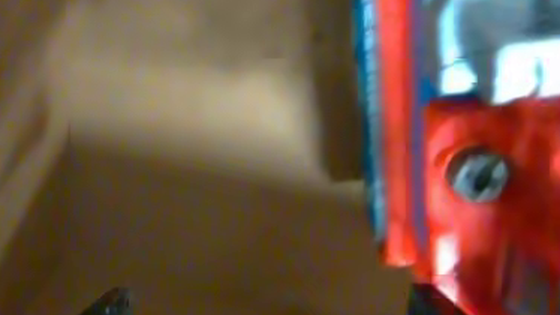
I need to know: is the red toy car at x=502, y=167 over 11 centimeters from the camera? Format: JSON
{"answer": false}
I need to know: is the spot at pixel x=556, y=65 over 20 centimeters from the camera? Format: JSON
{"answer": false}
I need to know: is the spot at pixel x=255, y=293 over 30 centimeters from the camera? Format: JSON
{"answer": false}
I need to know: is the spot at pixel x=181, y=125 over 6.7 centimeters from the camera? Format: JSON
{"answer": true}
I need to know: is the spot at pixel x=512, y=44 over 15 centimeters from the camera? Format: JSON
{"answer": false}
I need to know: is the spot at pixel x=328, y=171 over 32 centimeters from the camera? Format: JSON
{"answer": false}
